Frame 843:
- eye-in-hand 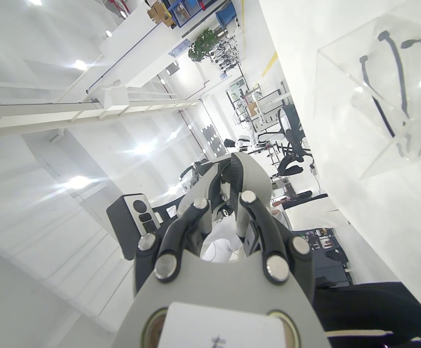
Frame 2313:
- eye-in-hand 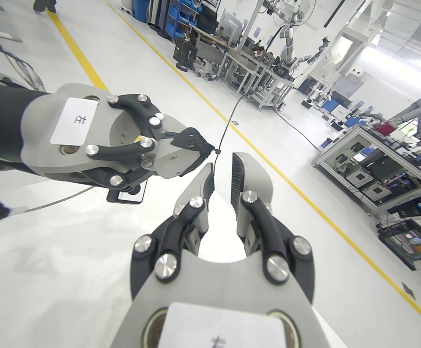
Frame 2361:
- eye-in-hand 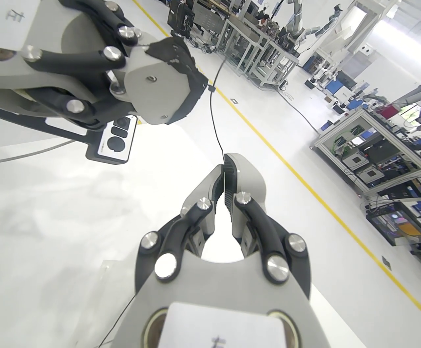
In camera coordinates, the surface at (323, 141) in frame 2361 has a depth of 8.8 feet.
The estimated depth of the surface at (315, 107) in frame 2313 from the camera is 19.4 feet.
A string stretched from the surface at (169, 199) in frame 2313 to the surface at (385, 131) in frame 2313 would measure 11.3 feet.
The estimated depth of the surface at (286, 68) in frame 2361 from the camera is 12.3 feet.
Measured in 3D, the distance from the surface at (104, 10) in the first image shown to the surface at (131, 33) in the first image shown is 5.1 feet.
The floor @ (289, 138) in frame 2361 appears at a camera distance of 8.6 feet.
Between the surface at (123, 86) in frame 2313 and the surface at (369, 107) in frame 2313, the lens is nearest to the surface at (123, 86) in frame 2313.
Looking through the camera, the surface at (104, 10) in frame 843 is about 15.0 feet away.
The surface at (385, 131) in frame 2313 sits 7.8 feet from the camera.
